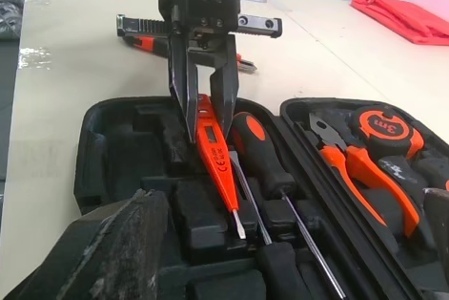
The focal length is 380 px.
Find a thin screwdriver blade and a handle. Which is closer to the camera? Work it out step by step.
Thin screwdriver blade: at (234, 212), depth ≈ 22.1 cm
Handle: at (252, 140), depth ≈ 27.5 cm
Compare the depths: 22.1 < 27.5
Closer to the camera: thin screwdriver blade
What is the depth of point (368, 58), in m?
0.578
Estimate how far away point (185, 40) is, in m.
0.242
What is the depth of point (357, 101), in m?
0.369
